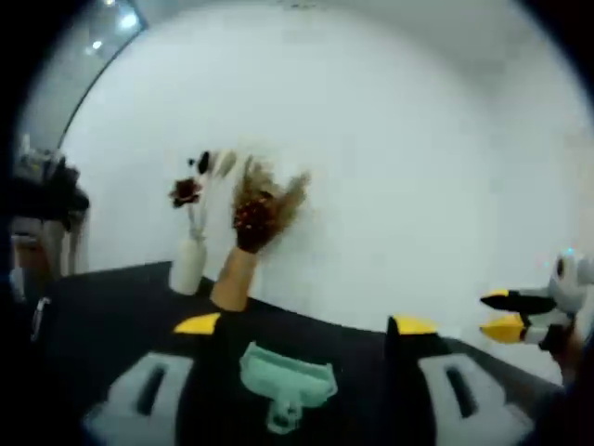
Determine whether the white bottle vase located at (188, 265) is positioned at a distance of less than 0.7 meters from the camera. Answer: yes
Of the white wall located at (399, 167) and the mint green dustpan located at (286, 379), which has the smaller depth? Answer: mint green dustpan
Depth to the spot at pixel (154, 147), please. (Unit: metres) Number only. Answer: 0.532
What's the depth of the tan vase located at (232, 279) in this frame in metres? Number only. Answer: 0.389
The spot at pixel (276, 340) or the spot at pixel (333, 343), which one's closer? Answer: spot at pixel (276, 340)
